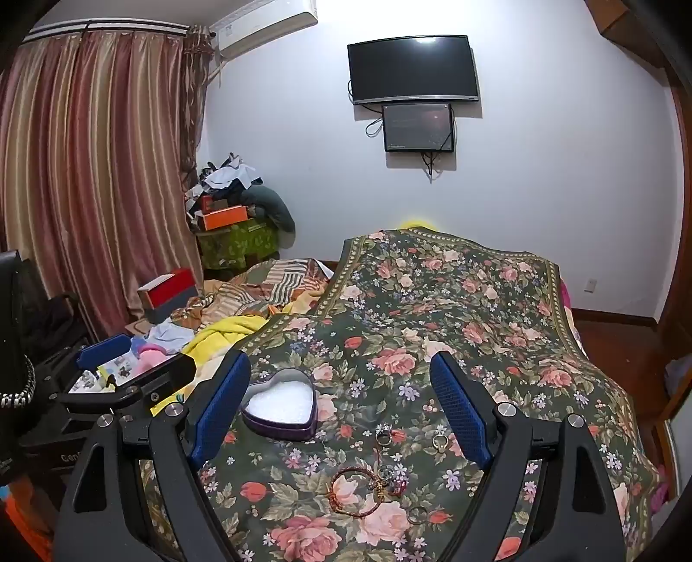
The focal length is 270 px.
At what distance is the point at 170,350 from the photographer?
0.689m

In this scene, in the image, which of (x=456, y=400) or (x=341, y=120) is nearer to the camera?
(x=456, y=400)

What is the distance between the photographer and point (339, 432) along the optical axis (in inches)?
11.38

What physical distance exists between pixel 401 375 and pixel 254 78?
2.176m

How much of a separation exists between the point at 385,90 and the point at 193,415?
1647mm

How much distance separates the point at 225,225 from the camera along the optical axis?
5.044ft

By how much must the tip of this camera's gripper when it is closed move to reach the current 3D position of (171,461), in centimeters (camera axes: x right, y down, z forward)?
(-4.7, 1.2, -7.8)

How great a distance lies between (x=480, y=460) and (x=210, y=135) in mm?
2492

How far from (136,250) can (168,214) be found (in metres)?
0.350

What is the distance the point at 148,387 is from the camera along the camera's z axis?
0.350ft

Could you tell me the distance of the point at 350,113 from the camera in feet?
4.600

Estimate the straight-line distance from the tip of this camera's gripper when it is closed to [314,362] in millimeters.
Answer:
292

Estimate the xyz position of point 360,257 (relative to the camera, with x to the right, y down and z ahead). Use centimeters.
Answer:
(7.0, -8.5, 80.4)

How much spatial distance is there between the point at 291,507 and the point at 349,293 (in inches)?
21.54

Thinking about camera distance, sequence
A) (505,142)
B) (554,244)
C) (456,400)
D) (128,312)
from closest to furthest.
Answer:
(456,400)
(505,142)
(554,244)
(128,312)

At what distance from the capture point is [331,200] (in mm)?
1698

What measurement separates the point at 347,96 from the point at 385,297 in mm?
1371

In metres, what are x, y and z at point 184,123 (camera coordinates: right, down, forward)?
(-1.216, -1.296, 1.581)

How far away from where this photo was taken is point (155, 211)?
1.485 meters

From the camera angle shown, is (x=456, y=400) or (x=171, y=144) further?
(x=171, y=144)

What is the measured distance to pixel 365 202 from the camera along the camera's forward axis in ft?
5.307

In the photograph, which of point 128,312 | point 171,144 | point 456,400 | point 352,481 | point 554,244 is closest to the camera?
point 456,400

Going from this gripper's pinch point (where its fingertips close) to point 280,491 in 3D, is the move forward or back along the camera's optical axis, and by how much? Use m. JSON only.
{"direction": "forward", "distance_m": 0.083}

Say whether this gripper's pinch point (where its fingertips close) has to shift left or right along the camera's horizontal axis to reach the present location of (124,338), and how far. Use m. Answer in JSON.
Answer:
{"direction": "left", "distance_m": 0.191}

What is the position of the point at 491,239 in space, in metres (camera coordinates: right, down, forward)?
(0.918, -0.278, 1.382)

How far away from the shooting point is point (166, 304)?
105.2cm

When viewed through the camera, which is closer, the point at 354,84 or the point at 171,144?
the point at 354,84
